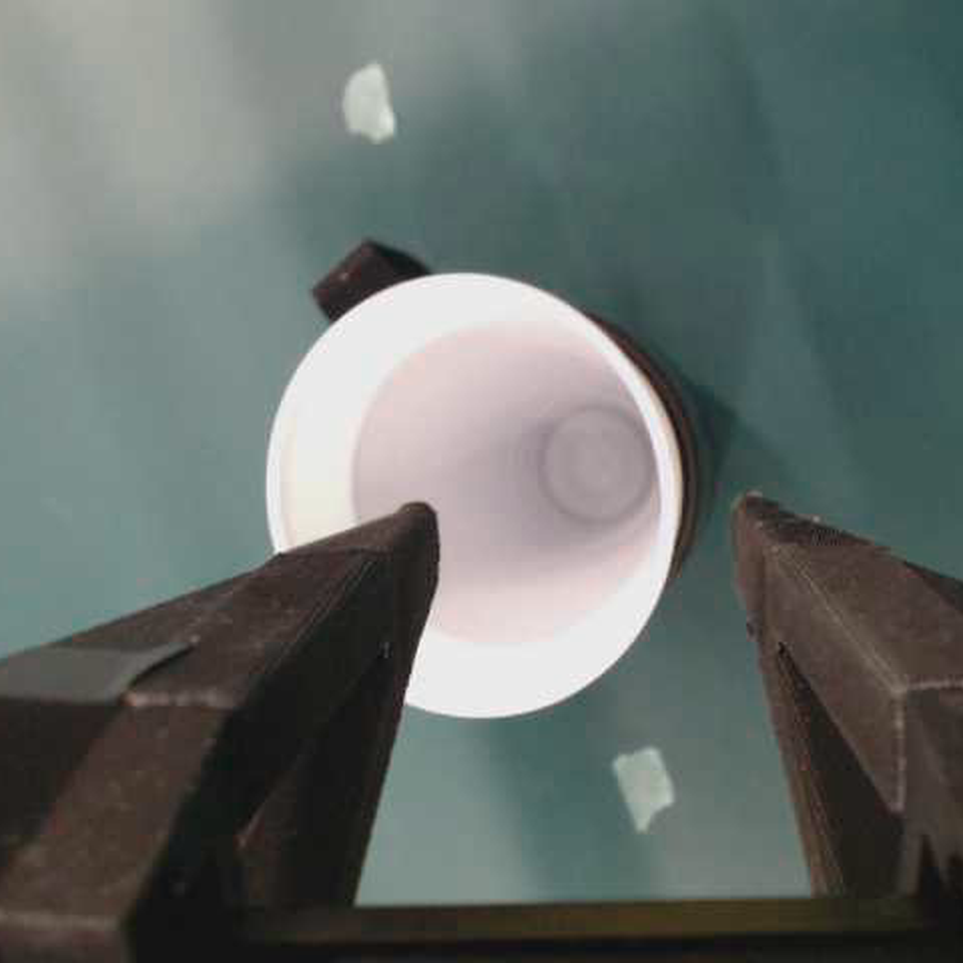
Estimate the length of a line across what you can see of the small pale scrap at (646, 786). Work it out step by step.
Real size ≈ 1.6 cm
Opposite edges: (633, 752), (656, 812)
Apparent size = √((656 - 633)² + (812 - 752)²) = 64 px
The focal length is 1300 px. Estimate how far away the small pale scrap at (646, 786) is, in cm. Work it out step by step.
Distance = focal length × real size / apparent size = 1300 × 1.6 / 64 = 32.5 cm
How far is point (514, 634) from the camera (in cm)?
26.6
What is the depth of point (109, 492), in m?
0.340
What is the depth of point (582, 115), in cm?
31.5
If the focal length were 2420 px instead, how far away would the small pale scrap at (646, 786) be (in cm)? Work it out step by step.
Distance = focal length × real size / apparent size = 2420 × 1.6 / 64 = 60.5 cm
